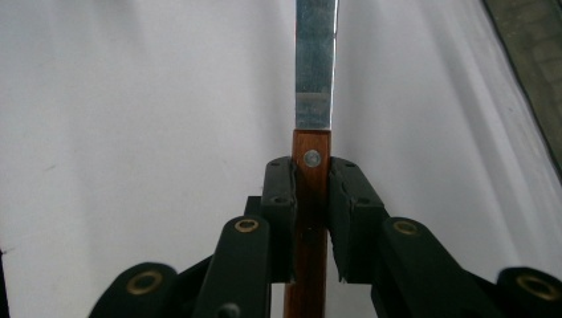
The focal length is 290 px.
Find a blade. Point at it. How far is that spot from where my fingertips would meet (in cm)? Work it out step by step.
Where the fingertips would meet: pixel (303, 176), depth ≈ 11.2 cm
Blade: pixel (309, 98), depth ≈ 8.7 cm
Ahead = object depth - fingertip depth = 8.7 - 11.2 = -2.5 cm
Right of the fingertips ≈ 0.0 cm
Down from the fingertips ≈ -2.5 cm
Distance = sqrt(ahead^2 + right^2 + down^2) = sqrt((-2.5)^2 + 0.0^2 + (-2.5)^2) = 3.5 cm
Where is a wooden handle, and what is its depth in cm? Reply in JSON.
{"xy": [305, 293], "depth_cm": 8.8}
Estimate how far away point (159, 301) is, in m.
0.050
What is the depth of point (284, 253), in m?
0.070
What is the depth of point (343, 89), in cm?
14.0
